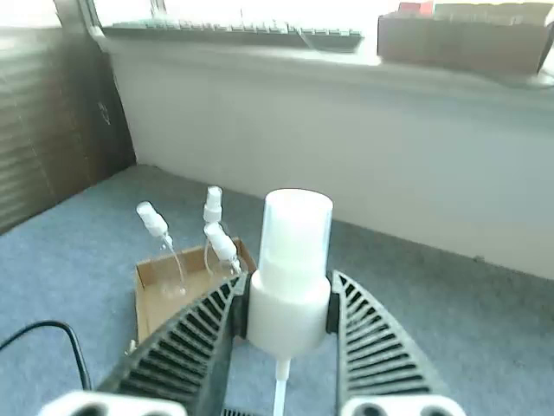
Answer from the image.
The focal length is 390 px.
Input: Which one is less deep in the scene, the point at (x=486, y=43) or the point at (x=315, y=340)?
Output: The point at (x=315, y=340)
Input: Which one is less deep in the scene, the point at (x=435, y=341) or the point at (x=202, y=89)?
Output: The point at (x=435, y=341)
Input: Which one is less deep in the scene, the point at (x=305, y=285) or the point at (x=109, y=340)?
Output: The point at (x=305, y=285)
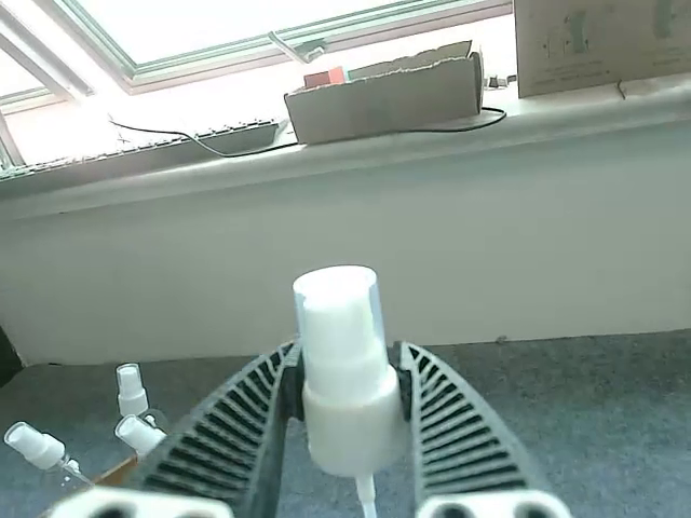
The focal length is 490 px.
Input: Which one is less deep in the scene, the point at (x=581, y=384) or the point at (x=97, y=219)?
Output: The point at (x=581, y=384)
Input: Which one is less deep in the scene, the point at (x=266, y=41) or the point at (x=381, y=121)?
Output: The point at (x=381, y=121)
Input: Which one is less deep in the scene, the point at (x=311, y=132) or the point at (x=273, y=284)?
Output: The point at (x=311, y=132)
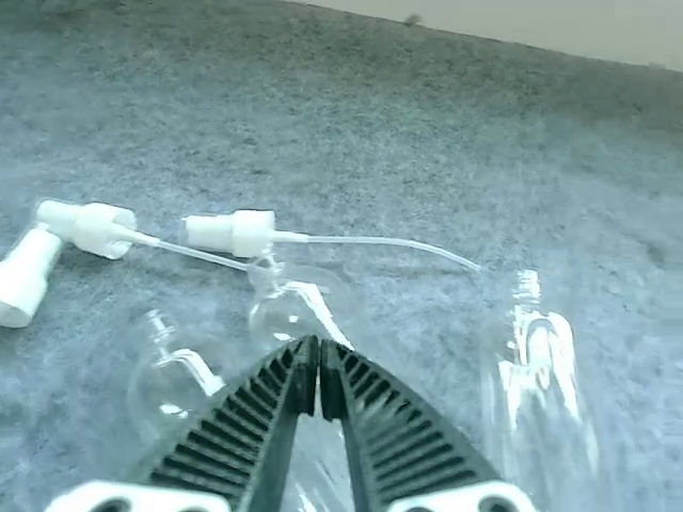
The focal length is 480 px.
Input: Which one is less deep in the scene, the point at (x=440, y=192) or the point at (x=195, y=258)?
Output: The point at (x=195, y=258)
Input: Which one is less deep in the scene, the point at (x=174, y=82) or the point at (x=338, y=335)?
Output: The point at (x=338, y=335)
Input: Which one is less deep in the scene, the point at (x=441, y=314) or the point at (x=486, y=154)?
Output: The point at (x=441, y=314)
